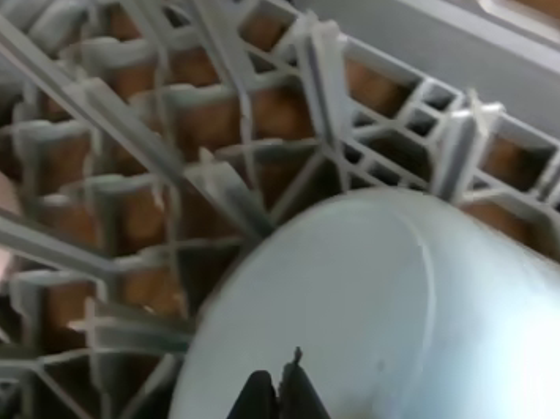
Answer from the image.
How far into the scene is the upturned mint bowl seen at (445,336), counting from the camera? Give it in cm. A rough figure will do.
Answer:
Around 10cm.
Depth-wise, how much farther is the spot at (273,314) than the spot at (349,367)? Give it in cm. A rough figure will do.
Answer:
Around 2cm.
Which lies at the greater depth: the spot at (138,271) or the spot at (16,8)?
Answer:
The spot at (16,8).
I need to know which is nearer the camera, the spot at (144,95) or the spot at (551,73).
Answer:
The spot at (551,73).
